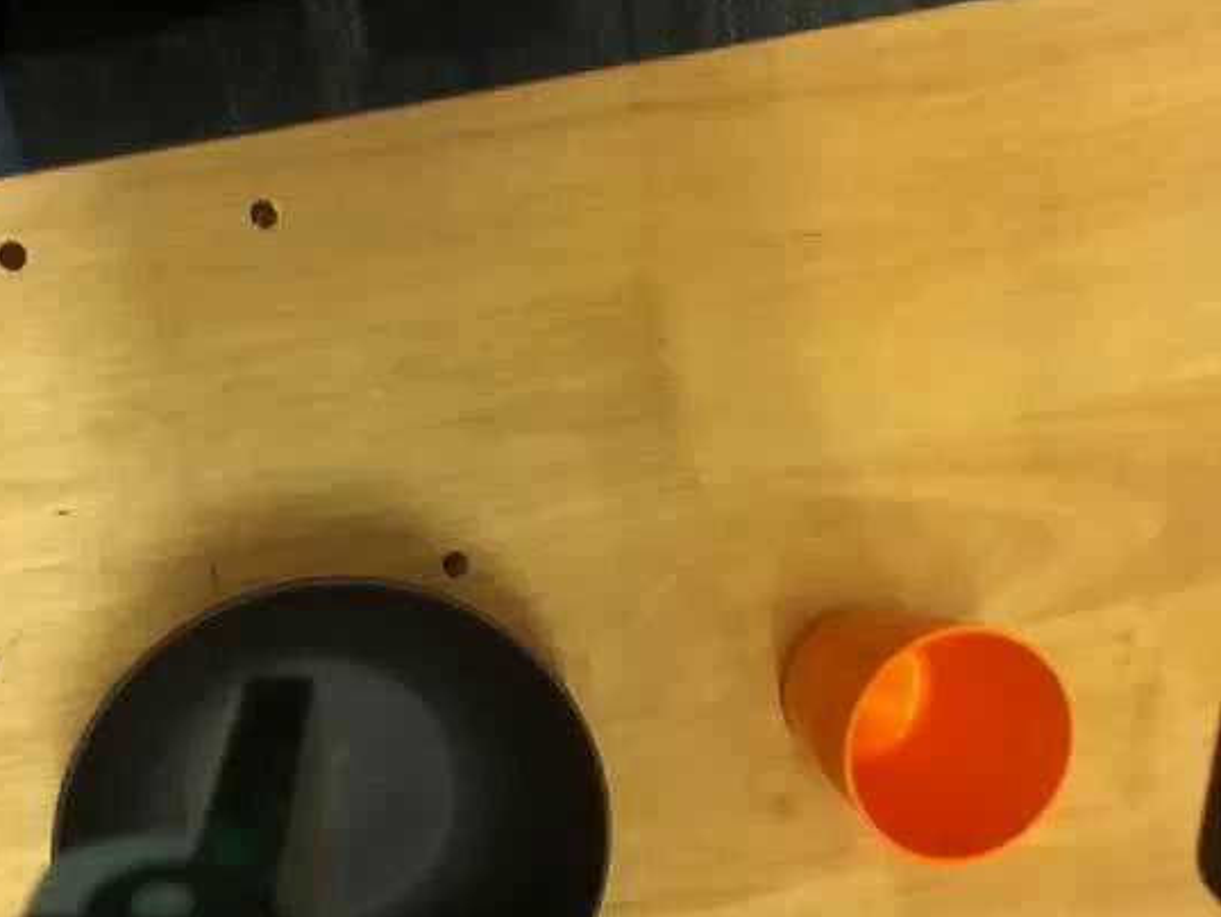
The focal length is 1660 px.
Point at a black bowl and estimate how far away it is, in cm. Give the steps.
Location: (443, 859)
Edges: (125, 677), (607, 865)
Span in the image = √((607 − 125)² + (865 − 677)²) = 517 px
Physical span ≈ 16.7 cm
Distance = focal length × physical span ÷ span in the image = 1660 × 16.7 ÷ 517 = 53.6 cm
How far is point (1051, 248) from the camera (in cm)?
58.7
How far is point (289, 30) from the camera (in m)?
1.28
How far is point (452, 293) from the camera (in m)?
0.55
